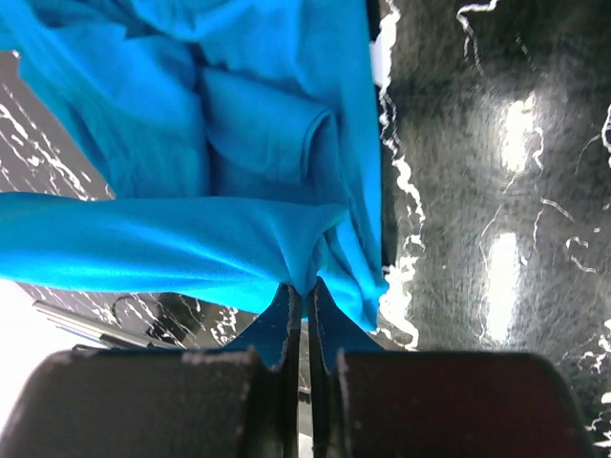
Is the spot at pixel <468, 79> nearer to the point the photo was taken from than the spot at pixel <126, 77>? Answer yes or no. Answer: Yes
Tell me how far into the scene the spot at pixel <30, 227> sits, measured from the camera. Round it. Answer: About 17 centimetres from the camera.
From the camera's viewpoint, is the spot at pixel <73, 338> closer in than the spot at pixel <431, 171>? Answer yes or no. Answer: No
